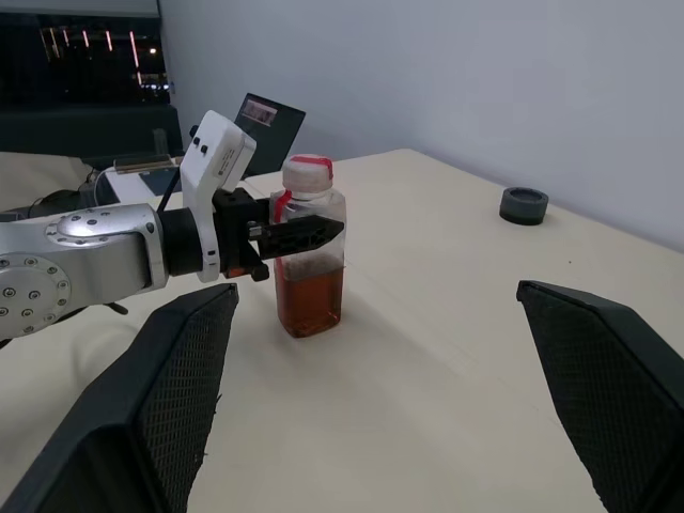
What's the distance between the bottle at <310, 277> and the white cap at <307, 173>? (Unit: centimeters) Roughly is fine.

9 cm

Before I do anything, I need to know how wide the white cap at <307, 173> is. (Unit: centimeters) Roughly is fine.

3 cm

